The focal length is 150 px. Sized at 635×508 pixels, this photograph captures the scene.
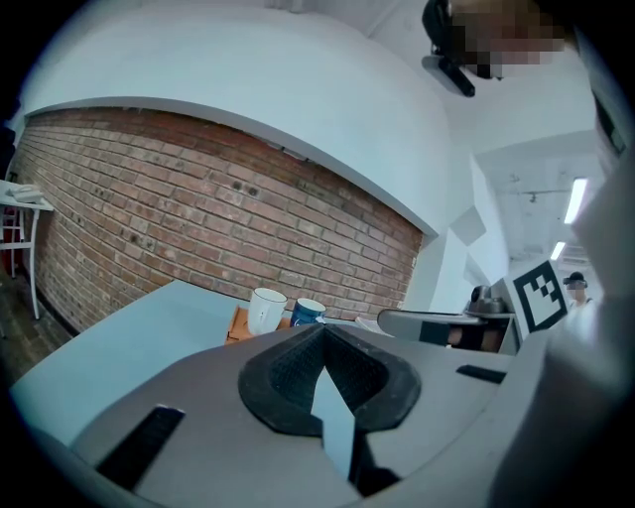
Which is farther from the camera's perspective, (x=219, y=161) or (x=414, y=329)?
(x=219, y=161)

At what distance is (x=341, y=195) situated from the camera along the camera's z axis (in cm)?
69.8

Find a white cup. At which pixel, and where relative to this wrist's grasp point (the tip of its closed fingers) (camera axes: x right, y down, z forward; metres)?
(265, 309), offset (-0.112, 0.055, 0.159)

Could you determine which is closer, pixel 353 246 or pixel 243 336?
pixel 243 336

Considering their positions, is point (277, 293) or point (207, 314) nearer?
point (277, 293)

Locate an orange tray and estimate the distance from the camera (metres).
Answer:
[238,322], 0.291 metres

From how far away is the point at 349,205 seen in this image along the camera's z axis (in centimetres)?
71.6

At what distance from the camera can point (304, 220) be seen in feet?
2.104

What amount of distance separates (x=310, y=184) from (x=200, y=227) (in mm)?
493

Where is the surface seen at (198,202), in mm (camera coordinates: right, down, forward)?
(-476, -197, 483)

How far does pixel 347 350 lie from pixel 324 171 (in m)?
0.731

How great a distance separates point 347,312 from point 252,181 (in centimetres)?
76.7

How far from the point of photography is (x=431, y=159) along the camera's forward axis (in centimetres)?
74.7

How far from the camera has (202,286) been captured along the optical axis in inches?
19.94

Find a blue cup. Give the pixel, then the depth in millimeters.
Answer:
(306, 311), 309 millimeters

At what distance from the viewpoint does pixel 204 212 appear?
49.5 cm

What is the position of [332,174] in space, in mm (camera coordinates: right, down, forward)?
(64, -379, 673)

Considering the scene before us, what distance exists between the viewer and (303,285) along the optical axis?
0.657m

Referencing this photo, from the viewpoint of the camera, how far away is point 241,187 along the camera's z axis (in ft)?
1.767

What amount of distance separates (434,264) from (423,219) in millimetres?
302
